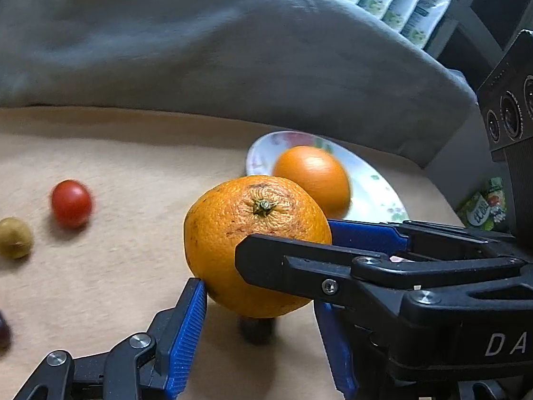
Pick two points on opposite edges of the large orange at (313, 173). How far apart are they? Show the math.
Actual size ≈ 6.8 cm
Edges: (284, 151), (349, 202)
Apparent size = √((349 - 284)² + (202 - 151)²) = 83 px
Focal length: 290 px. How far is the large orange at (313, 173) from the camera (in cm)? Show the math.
Distance = focal length · actual size / apparent size = 290 · 6.8 / 83 = 23.8 cm
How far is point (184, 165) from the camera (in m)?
0.255
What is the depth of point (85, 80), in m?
0.205
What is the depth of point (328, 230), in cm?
13.4
